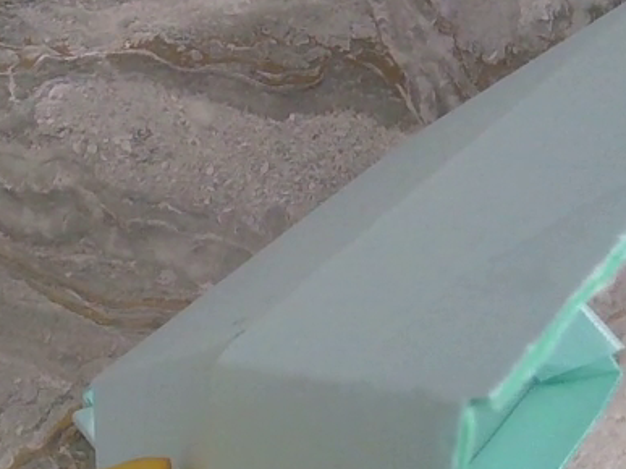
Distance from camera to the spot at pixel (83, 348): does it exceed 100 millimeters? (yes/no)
Yes
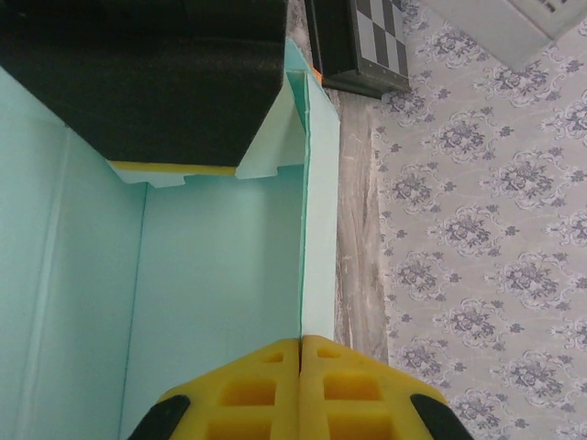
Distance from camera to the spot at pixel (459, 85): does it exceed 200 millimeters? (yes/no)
Yes
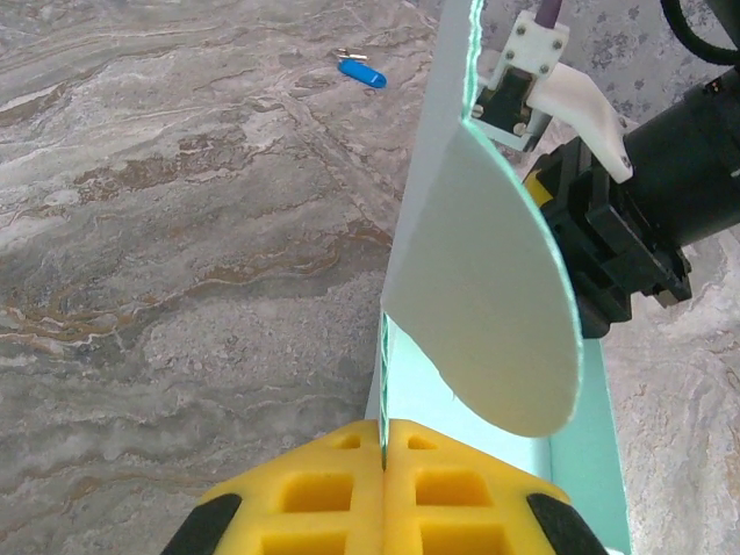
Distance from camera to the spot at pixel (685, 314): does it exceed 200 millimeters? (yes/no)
Yes
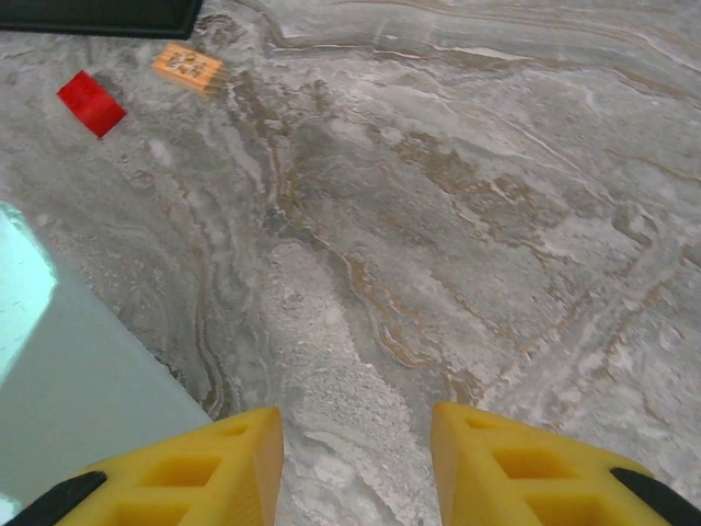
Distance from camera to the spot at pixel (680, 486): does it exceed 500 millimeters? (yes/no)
No
